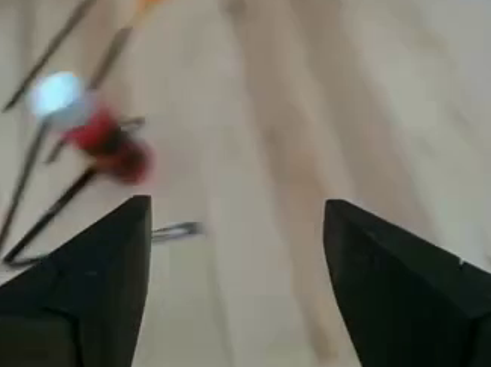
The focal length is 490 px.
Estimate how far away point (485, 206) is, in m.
0.26
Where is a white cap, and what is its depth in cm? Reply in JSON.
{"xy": [61, 101], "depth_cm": 26.9}
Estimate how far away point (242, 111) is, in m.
0.34
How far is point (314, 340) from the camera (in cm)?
26.0
